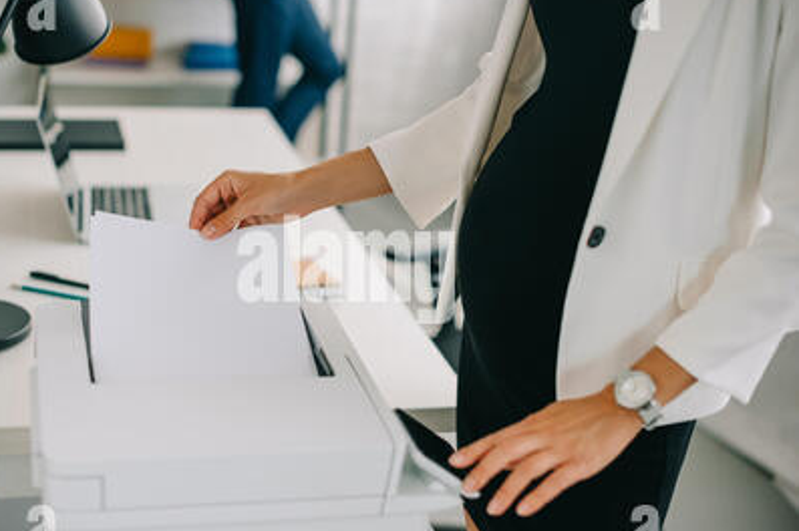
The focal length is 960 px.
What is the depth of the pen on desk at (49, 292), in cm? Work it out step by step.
Edges: (12, 286), (86, 298)
Physical size ≈ 11.4 cm
Size in pixels = √((86 − 12)² + (298 − 286)²) = 75 px
Depth = focal length × physical size ÷ size in pixels = 960 × 11.4 ÷ 75 = 145.9 cm
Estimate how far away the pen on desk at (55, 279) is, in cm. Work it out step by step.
Edges: (29, 273), (89, 285)
Physical size ≈ 9.6 cm
Size in pixels = √((89 − 29)² + (285 − 273)²) = 61 px
Depth = focal length × physical size ÷ size in pixels = 960 × 9.6 ÷ 61 = 151.1 cm
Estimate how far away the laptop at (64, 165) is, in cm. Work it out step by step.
Edges: (43, 66), (94, 213)
Physical size ≈ 27.7 cm
Size in pixels = √((94 − 43)² + (213 − 66)²) = 156 px
Depth = focal length × physical size ÷ size in pixels = 960 × 27.7 ÷ 156 = 170.5 cm
